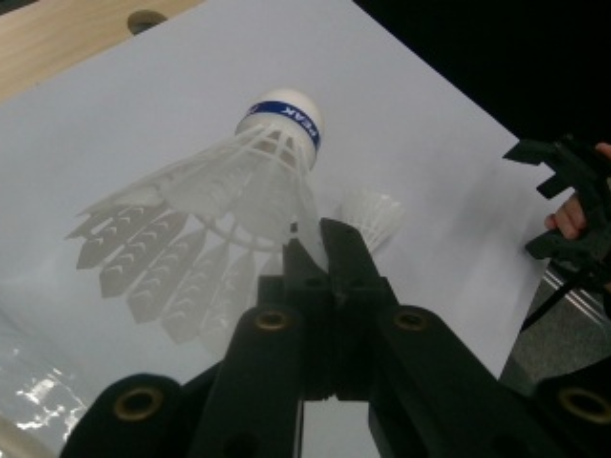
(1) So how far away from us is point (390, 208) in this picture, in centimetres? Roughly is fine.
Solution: 37 cm.
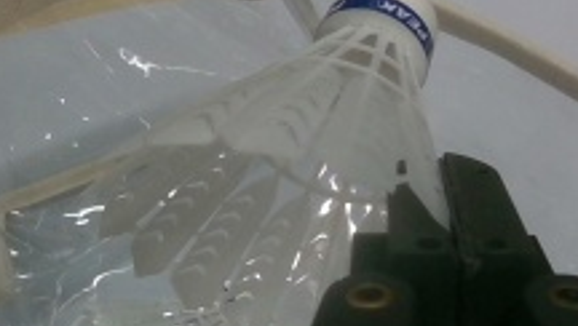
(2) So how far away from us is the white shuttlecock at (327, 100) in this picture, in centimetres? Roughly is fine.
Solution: 12 cm.
